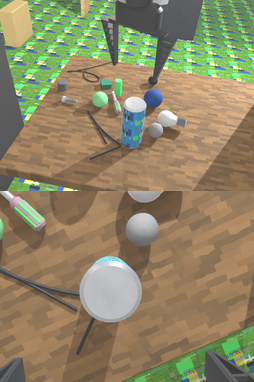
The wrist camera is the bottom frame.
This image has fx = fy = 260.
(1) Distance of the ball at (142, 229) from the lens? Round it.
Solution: 0.31 m
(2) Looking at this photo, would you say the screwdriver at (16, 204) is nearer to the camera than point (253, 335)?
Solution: yes
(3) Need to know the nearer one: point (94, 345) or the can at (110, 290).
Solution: the can at (110, 290)
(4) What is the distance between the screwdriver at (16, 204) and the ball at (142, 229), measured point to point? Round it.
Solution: 0.15 m
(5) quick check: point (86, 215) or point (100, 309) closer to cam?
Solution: point (100, 309)
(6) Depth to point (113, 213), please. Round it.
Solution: 0.34 m
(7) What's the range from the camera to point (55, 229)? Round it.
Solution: 0.34 m
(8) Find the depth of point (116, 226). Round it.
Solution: 0.34 m
